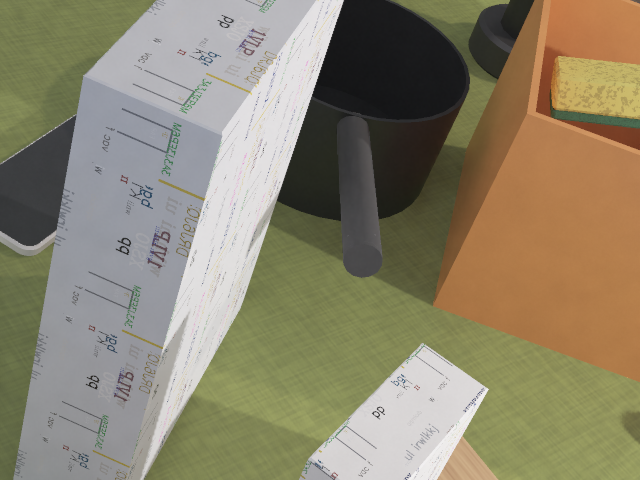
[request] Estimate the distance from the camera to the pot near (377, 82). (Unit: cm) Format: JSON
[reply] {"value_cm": 95.0}
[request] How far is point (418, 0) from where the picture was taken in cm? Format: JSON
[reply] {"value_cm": 112.4}
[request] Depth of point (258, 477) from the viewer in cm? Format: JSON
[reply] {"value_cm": 66.3}
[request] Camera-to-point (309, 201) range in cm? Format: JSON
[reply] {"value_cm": 83.7}
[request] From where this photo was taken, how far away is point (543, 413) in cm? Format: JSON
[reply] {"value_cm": 76.3}
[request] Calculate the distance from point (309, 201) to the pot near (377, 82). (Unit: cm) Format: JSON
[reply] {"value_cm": 16.1}
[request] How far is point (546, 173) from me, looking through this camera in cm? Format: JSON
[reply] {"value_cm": 72.3}
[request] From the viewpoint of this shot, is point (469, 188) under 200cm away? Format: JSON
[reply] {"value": true}
